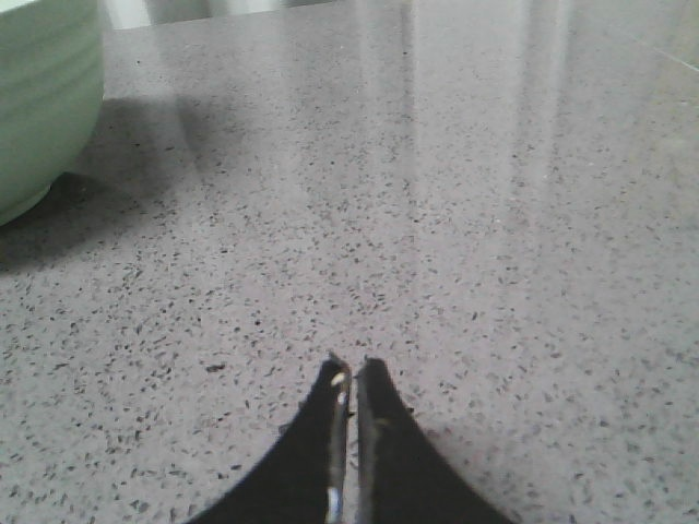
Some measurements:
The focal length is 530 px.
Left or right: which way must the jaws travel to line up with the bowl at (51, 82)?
left
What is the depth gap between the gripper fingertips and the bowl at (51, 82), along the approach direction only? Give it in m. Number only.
0.127
